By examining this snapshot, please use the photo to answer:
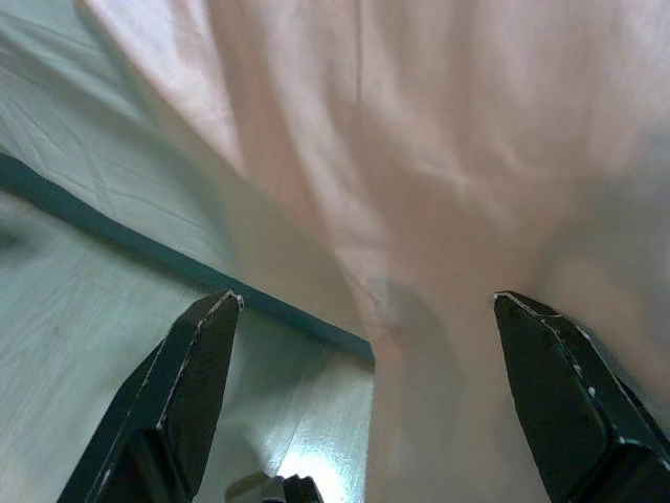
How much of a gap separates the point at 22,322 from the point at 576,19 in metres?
0.702

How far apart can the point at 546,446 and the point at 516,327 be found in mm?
26

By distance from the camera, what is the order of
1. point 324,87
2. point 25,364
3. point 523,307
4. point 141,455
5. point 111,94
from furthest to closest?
point 25,364
point 111,94
point 324,87
point 523,307
point 141,455

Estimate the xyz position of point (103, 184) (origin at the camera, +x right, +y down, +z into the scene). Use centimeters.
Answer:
(-19.9, -5.5, 35.9)

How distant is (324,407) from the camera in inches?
22.65

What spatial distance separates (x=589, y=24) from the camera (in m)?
0.080

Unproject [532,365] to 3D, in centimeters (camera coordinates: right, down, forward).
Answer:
(4.1, 2.4, 8.9)

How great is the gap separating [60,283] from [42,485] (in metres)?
0.249

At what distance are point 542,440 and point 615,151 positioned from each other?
0.058 metres

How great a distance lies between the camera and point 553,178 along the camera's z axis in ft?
0.303

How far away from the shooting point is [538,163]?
0.306ft

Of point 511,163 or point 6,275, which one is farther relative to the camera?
point 6,275

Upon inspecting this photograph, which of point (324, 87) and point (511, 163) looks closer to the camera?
point (511, 163)

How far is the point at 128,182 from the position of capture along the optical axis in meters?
0.338

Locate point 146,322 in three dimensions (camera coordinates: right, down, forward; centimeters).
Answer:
(-25.9, 9.6, 57.2)

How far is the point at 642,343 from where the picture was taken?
8.6 centimetres

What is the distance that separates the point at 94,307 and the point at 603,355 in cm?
62.6

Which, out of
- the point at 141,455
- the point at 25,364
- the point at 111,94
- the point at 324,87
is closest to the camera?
the point at 141,455

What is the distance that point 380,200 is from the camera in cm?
13.7

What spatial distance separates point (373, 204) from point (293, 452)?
1.683 ft

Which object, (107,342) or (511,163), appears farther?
(107,342)

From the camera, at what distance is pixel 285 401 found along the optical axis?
577 millimetres

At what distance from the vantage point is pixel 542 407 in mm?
84
